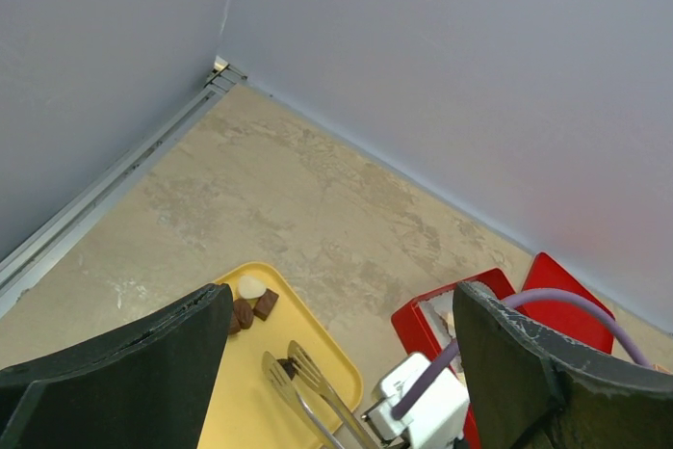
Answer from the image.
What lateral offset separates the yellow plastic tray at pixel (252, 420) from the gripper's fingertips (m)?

Close to 0.108m left.

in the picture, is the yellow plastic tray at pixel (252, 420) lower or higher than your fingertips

In the picture, the yellow plastic tray at pixel (252, 420) appears lower than the fingertips.

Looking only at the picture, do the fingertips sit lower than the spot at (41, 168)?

Yes.

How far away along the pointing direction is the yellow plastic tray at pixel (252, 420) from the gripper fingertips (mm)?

That'd be 57mm.

